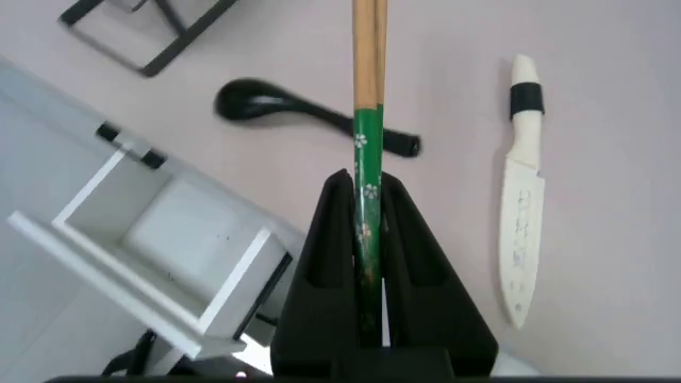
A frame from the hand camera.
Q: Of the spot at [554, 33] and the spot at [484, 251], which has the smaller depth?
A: spot at [484, 251]
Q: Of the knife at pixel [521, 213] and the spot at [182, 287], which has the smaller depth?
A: knife at pixel [521, 213]
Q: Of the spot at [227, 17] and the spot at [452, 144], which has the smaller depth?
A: spot at [452, 144]
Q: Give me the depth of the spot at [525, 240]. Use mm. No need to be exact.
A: 203
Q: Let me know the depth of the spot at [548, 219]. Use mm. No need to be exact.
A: 215
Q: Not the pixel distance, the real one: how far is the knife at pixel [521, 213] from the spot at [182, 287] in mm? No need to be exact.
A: 608
